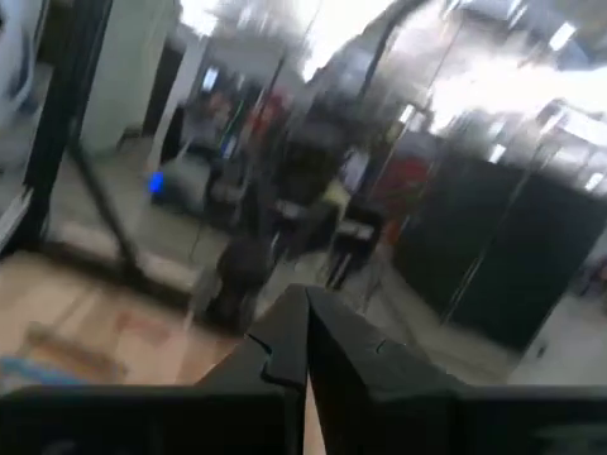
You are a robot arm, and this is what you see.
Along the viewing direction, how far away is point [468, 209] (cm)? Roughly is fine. roughly 390 centimeters
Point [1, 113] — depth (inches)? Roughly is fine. roughly 124 inches
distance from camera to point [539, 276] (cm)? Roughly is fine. roughly 395 centimeters
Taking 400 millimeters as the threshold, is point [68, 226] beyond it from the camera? yes
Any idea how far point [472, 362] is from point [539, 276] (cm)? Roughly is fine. roughly 105 centimeters
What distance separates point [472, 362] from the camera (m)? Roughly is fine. roughly 3.64 meters
